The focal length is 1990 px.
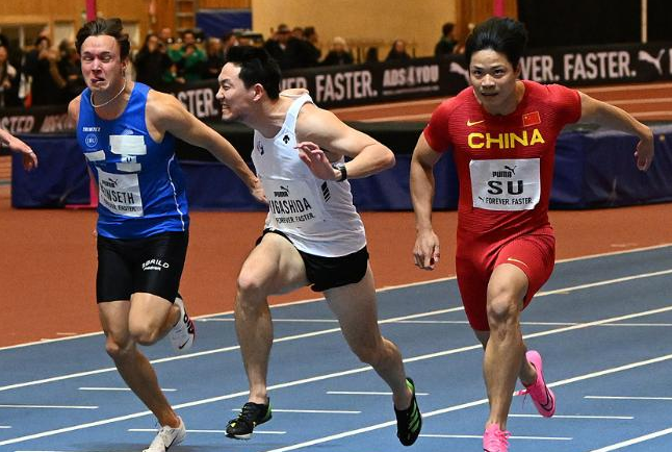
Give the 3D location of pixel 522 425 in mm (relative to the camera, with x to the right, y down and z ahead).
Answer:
(928, 990, 9872)

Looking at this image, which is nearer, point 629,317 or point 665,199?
point 629,317

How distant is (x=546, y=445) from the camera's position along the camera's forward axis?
9271mm

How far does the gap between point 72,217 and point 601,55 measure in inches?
634

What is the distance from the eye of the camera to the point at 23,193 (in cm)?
2548

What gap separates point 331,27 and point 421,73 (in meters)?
13.1

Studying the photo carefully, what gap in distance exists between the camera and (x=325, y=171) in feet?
26.8

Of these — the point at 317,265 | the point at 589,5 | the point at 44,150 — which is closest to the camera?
the point at 317,265

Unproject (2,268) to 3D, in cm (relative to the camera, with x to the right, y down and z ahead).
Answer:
(-310, 39, 1842)

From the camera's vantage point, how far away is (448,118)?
847 cm

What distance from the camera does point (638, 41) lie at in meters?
44.0

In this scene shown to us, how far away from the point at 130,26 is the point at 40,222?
942 inches

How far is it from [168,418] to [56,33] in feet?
117

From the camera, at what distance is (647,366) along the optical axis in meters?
11.9

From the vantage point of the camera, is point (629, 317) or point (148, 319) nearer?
point (148, 319)

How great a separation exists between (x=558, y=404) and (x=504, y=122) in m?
2.56

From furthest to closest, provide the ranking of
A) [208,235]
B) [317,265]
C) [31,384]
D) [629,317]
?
[208,235], [629,317], [31,384], [317,265]

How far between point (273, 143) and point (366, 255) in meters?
0.66

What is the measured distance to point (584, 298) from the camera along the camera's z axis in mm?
15386

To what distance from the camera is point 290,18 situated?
163 ft

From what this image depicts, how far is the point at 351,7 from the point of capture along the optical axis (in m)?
49.0

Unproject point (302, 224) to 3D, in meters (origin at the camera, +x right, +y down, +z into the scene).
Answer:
(-0.15, -0.01, 8.78)
